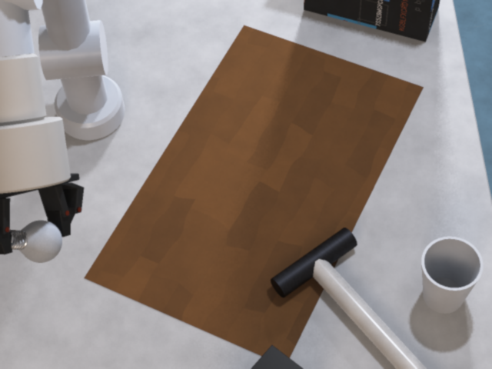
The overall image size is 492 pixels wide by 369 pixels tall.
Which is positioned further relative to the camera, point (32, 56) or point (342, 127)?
point (342, 127)

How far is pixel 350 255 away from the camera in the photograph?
122.3cm

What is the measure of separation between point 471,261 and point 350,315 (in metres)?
0.15

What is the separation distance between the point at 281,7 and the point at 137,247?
421mm

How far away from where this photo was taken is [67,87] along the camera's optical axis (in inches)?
49.95

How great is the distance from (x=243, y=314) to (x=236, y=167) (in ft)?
0.67

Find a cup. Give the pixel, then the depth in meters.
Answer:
[449, 271], 1.186 meters

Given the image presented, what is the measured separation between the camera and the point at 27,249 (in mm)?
882

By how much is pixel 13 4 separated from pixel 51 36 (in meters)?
0.36

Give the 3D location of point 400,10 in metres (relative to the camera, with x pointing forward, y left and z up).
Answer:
(1.361, -0.206, 0.231)

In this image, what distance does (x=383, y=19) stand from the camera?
1.39m

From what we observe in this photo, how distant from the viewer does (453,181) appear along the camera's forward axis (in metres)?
1.27

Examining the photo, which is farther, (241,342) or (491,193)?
(491,193)

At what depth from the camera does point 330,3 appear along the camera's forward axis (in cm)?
140.2

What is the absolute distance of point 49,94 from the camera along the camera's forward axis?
137.2 centimetres

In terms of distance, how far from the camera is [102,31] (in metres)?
1.24

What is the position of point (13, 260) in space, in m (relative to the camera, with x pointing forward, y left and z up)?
(1.238, 0.281, -0.092)

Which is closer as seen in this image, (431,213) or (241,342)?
(241,342)
